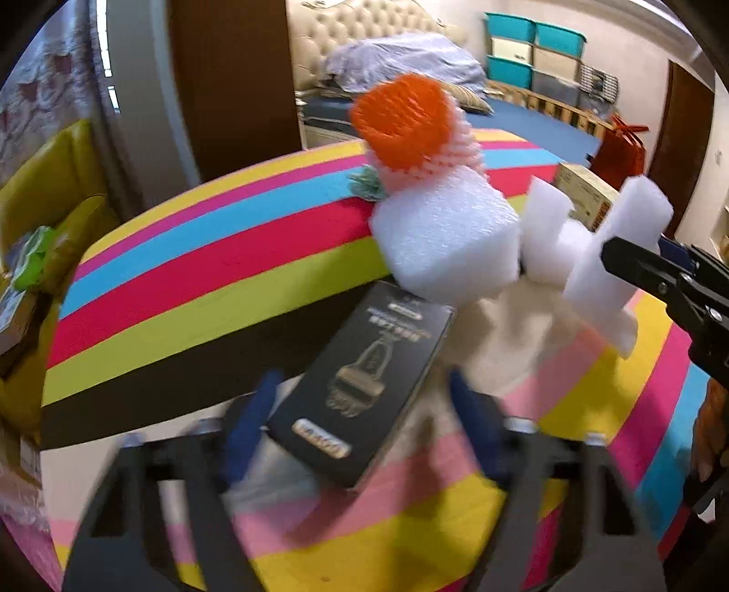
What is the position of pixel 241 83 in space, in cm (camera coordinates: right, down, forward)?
(-26.6, -47.1, 42.7)

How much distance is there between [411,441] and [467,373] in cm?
4.7

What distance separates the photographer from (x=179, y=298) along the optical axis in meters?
0.180

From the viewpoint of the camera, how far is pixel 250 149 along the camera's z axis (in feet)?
1.804

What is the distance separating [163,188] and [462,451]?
5.188ft

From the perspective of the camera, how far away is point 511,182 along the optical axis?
288 millimetres

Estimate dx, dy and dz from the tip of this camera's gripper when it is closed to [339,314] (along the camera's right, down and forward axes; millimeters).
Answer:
(-14, -26, 35)

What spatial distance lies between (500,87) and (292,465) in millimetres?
3620

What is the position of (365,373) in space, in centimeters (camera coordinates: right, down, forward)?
(0.1, 2.6, 9.9)

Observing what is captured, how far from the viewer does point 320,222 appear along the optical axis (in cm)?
22.9

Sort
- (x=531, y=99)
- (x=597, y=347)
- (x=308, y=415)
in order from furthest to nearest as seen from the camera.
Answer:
(x=531, y=99)
(x=597, y=347)
(x=308, y=415)

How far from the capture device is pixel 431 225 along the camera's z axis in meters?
0.132

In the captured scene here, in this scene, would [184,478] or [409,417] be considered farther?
[409,417]

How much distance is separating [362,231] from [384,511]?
190 millimetres

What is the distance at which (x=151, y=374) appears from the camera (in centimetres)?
13.9

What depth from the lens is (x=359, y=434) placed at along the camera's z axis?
3.31 inches

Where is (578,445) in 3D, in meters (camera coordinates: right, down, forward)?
(0.067, 0.045, 0.060)

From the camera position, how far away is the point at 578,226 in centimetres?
16.9

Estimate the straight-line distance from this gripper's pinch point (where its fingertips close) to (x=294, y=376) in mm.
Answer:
38

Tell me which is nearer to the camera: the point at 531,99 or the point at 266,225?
the point at 266,225

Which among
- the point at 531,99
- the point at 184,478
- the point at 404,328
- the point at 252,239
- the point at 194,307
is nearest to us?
the point at 184,478

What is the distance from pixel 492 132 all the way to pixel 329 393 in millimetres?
576

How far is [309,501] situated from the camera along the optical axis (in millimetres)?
99

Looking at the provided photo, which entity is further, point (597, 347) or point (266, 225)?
point (266, 225)

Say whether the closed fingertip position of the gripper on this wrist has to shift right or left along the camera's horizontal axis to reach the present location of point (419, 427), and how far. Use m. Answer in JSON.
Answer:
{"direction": "right", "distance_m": 0.026}

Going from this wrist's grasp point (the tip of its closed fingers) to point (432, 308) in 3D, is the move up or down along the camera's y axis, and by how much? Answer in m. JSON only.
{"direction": "up", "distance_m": 0.031}

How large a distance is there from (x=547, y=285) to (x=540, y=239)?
1.44 inches
